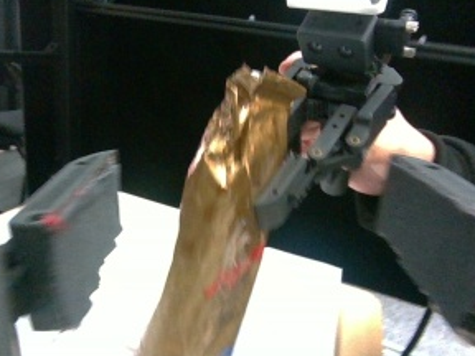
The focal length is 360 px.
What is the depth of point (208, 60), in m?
1.247
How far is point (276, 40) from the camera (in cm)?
116.5
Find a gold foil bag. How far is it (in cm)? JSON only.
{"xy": [226, 238], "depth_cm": 16.8}
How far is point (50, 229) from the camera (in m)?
0.065
